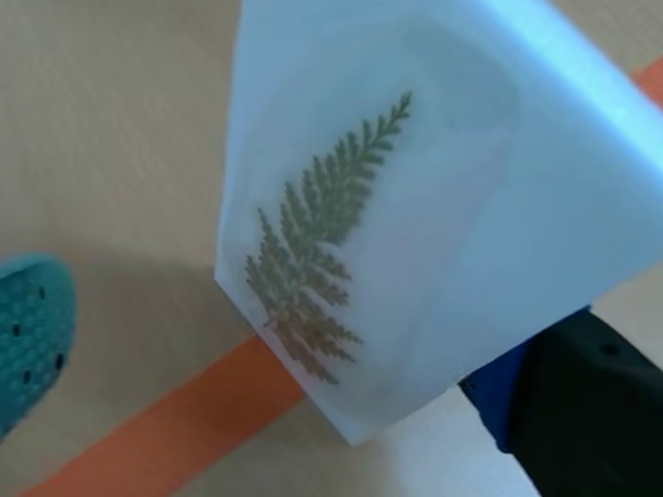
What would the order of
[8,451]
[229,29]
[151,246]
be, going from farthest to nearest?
[229,29] → [151,246] → [8,451]

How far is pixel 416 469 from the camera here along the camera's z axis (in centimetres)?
14.9

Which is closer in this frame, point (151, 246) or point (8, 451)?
point (8, 451)

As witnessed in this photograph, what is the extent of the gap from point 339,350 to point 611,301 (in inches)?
3.95

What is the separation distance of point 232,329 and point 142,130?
6.8cm

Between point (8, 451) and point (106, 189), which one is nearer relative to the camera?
point (8, 451)

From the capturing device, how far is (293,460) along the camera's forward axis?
0.475 feet

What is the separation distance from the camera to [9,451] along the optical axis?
0.135 m

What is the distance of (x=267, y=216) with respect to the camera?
109mm

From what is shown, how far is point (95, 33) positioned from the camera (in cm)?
18.9

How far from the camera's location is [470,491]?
0.149 meters

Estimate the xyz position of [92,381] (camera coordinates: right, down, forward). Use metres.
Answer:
(-0.060, 0.034, 0.145)

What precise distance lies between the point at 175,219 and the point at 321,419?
69 mm

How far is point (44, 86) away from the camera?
17.8 centimetres

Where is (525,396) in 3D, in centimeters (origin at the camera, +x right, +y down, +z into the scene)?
(3.4, 2.6, 10.2)

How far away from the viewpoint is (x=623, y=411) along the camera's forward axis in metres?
0.079

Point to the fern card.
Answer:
(422, 208)

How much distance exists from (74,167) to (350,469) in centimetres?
11.4
